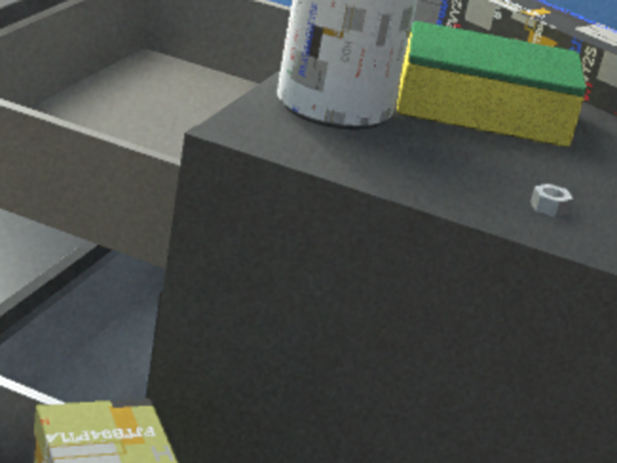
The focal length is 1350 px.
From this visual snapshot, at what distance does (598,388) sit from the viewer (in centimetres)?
74.2

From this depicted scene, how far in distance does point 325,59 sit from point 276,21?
1.096ft

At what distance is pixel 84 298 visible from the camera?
1.105 m

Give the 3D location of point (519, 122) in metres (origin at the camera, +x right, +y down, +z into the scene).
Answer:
(0.132, -0.068, 0.859)

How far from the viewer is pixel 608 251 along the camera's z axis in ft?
2.427

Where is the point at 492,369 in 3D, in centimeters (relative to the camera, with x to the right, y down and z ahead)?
(10.3, 7.8, 76.3)

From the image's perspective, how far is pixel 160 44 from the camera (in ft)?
3.877

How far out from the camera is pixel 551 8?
3.249 ft

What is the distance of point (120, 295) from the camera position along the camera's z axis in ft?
3.852

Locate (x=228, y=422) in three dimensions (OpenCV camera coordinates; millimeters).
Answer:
(-51, 121, 850)

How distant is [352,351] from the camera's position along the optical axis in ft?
2.608

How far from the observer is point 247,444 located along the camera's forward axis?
33.50 inches

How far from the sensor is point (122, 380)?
3.611ft
